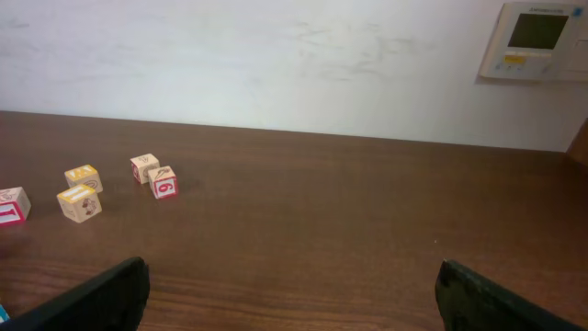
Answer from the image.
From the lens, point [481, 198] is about 46.2 centimeters away.
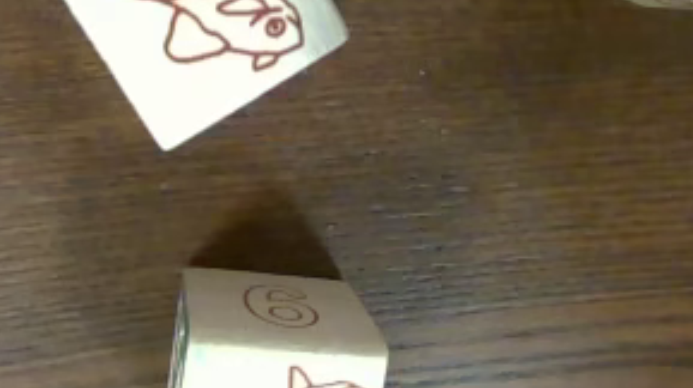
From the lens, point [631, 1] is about 15.0 centimeters away.
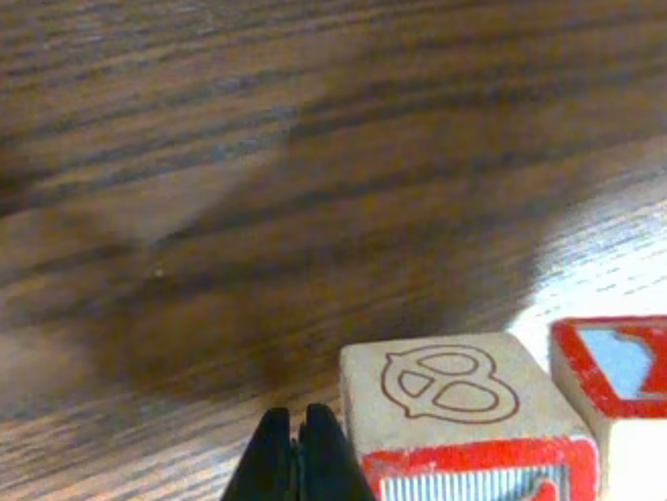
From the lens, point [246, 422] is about 11.0 centimeters away.
